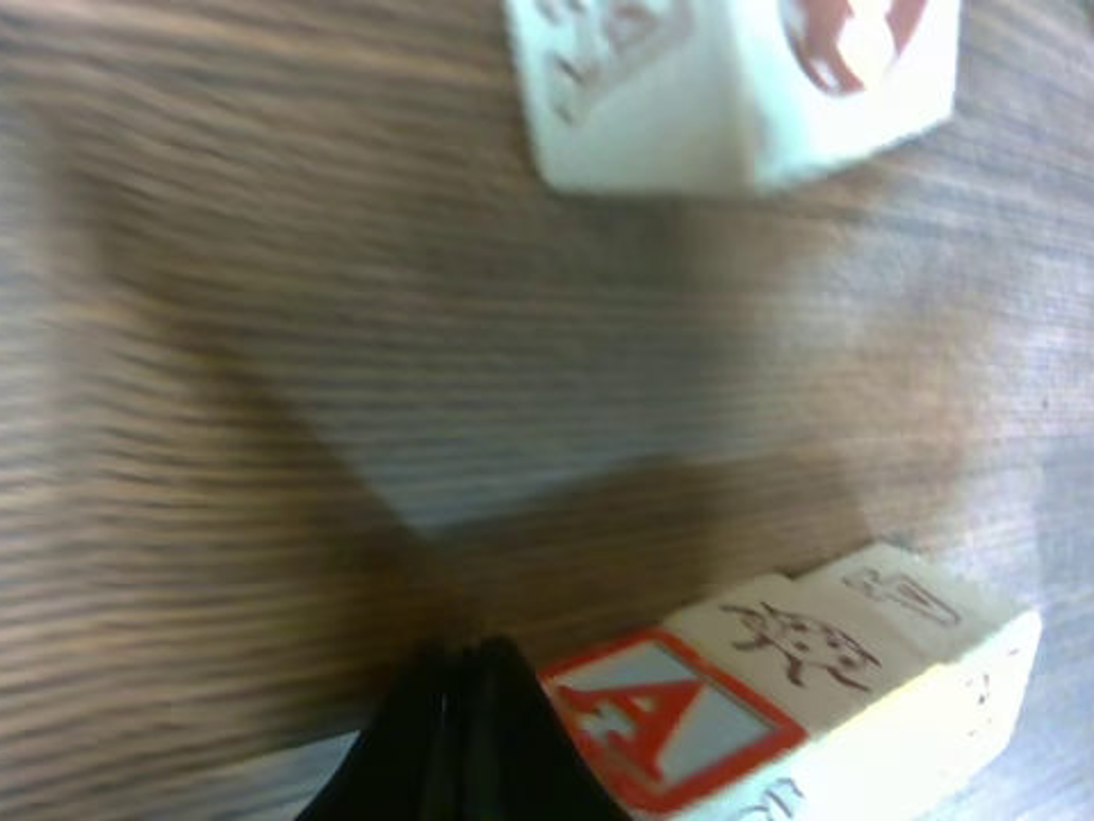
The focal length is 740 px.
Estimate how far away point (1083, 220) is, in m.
0.157
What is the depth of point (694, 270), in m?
0.102
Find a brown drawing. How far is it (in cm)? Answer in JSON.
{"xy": [851, 35], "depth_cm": 6.1}
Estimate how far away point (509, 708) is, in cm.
7.2
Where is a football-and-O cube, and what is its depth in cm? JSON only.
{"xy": [694, 94], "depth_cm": 6.1}
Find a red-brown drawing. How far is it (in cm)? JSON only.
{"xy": [896, 589], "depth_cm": 13.1}
